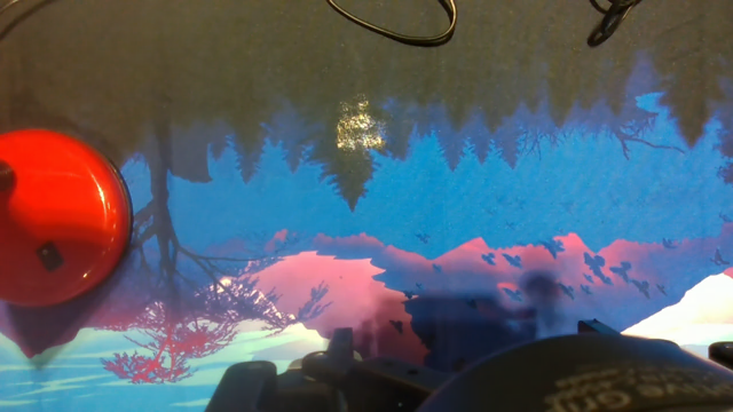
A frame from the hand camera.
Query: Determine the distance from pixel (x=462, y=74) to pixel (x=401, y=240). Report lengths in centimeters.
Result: 14.4 centimeters.
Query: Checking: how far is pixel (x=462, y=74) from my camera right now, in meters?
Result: 0.423 meters.
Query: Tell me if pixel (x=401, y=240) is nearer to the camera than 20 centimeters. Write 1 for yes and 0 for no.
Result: 0
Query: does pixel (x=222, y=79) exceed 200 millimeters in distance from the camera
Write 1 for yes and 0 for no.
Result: 1
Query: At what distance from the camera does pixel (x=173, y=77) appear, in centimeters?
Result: 42.4 centimeters.
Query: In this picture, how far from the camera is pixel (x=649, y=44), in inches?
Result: 16.6 inches.
